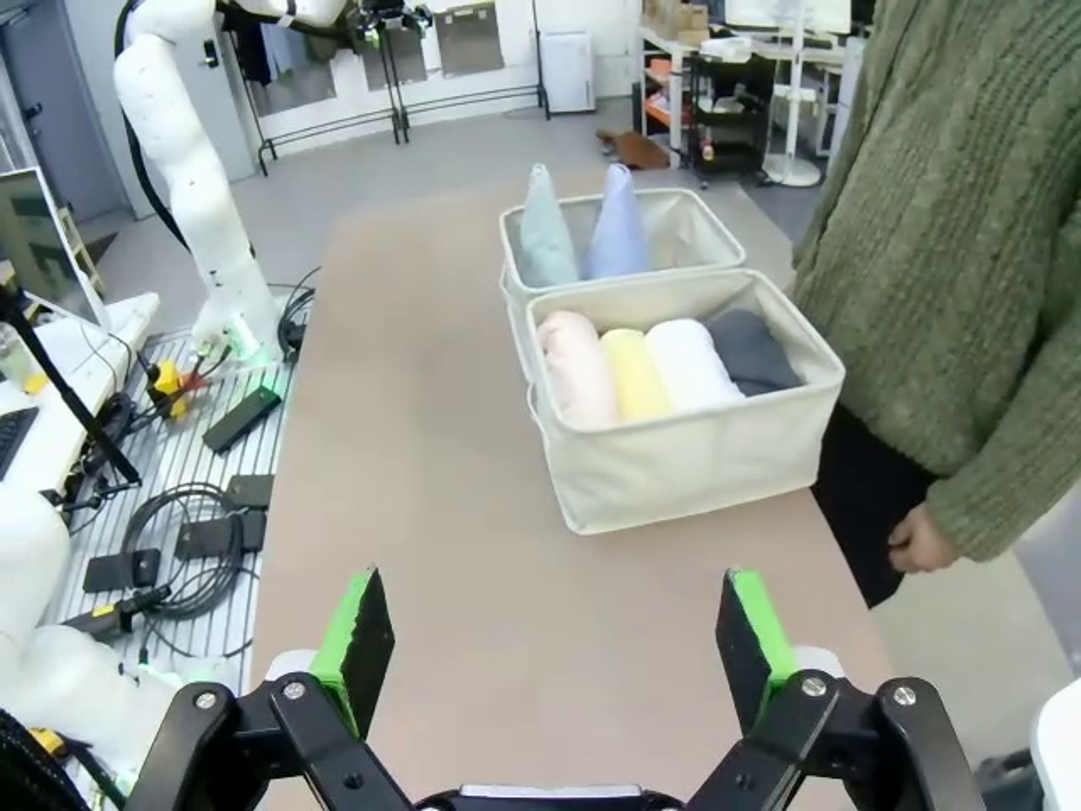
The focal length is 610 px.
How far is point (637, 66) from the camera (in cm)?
381.9
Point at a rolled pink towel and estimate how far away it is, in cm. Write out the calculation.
Pixel: (575, 367)
Edges: (548, 378), (607, 362)
Apparent size = √((607 − 548)² + (378 − 362)²) = 61 px
Actual size ≈ 6.5 cm
Depth = focal length × actual size ÷ apparent size = 610 × 6.5 ÷ 61 = 65.0 cm
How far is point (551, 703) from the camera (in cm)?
49.1
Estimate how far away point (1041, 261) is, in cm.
37.6
